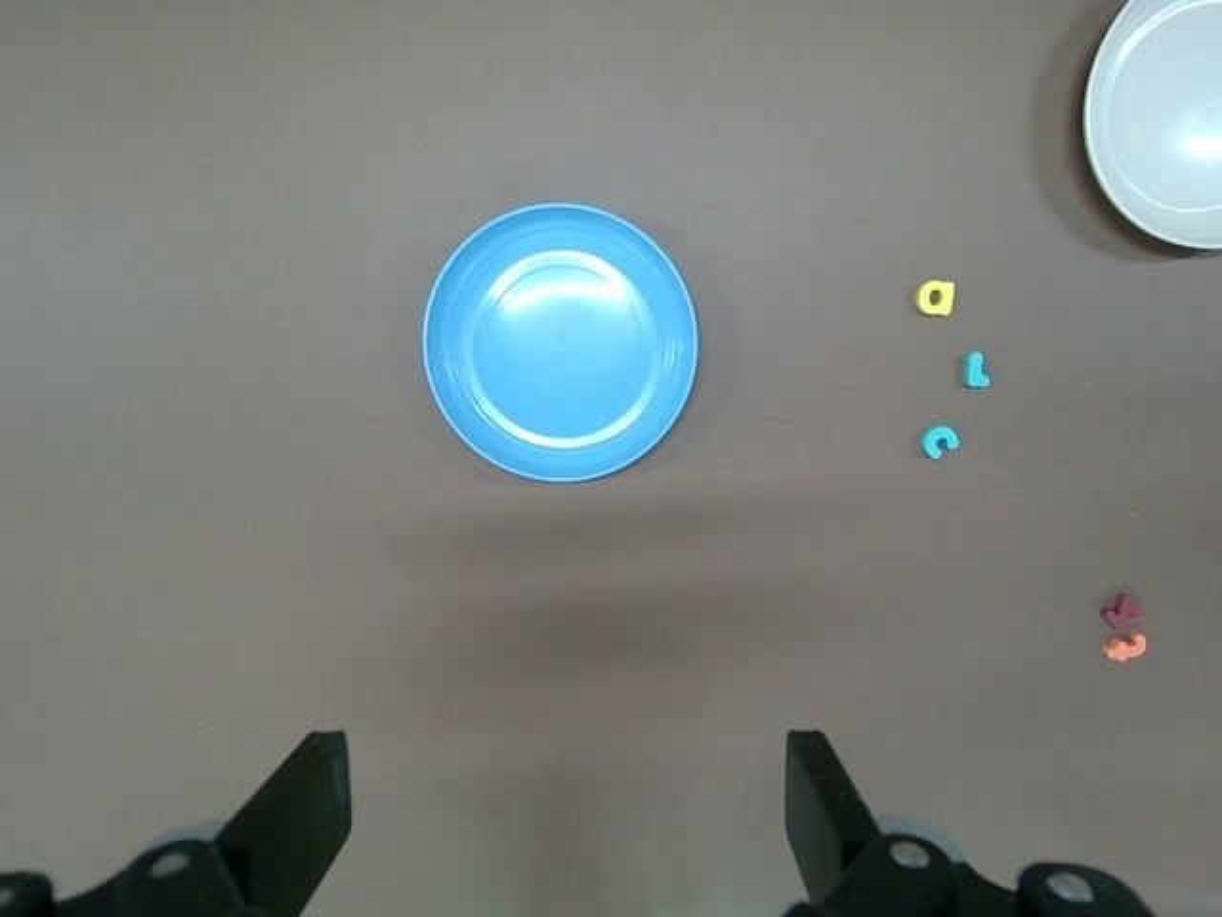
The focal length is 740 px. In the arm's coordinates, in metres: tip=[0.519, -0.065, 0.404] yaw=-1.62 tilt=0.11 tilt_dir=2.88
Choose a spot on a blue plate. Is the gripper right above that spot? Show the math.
Blue plate: at (562, 316)
Spot straight below the gripper: (615, 446)
Offset right in the image ≈ -0.037 m
Offset up in the image ≈ 0.096 m
Image right, in the arm's axes = (cos(yaw), sin(yaw)) = (cos(-1.62), sin(-1.62)) = (-0.049, -0.999)
Image up, in the arm's axes = (-sin(yaw), cos(yaw)) = (0.999, -0.049)
Move = offset right × image right + offset up × image up = -0.037 × (-0.049, -0.999) + 0.096 × (0.999, -0.049) = (0.098, 0.032) m
Goal = tip + move = (0.519, -0.065) + (0.098, 0.032) = (0.617, -0.033) m
Length of the move = √(0.098² + 0.032²) = 0.103 m
Lined up (within 0.02 m)? 0.103 ≥ 0.02, so no
